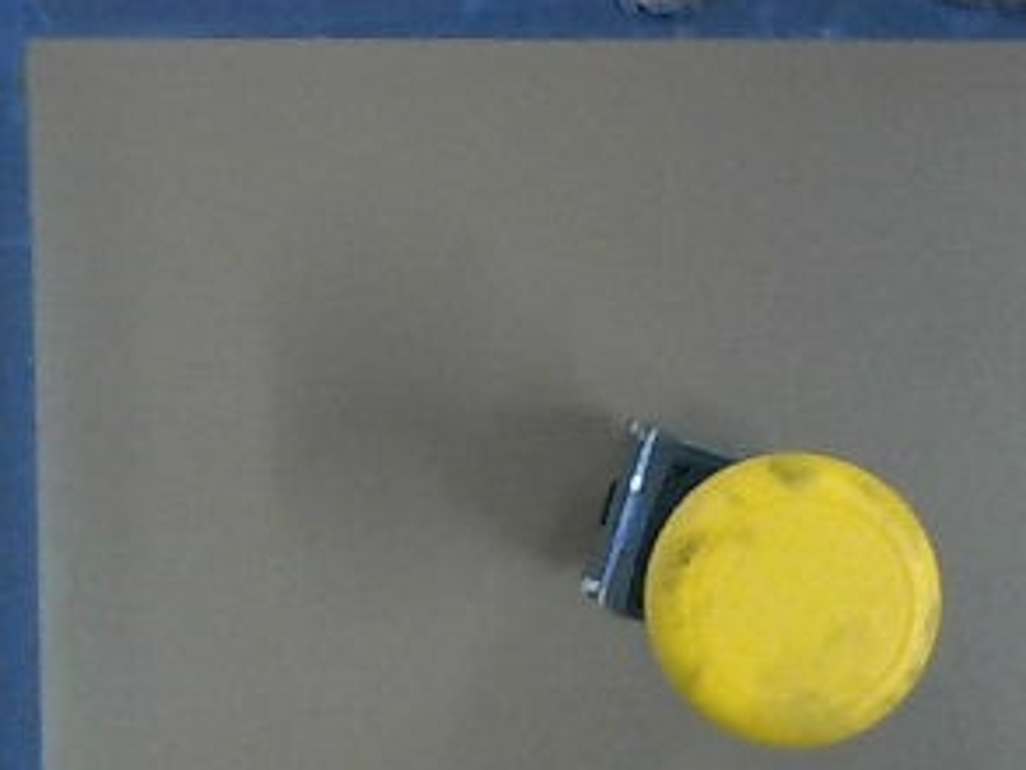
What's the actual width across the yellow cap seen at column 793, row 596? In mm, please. 38 millimeters
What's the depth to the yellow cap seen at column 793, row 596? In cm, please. 20.9 centimeters
